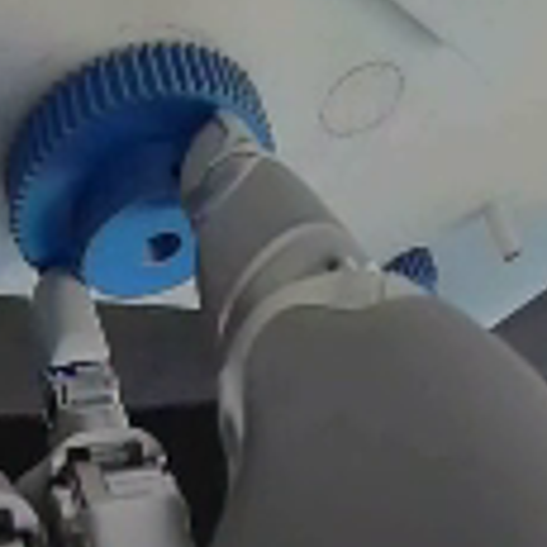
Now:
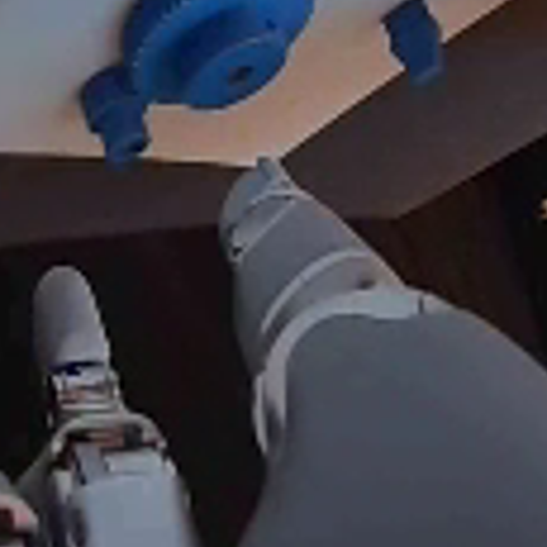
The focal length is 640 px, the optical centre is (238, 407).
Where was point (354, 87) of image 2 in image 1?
out of view
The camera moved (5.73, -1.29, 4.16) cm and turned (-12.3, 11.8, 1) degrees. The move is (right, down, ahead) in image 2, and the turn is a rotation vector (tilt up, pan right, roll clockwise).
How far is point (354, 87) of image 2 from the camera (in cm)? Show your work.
Match in image 1: out of view, so can't triangulate
Depth ≈ 29.7 cm
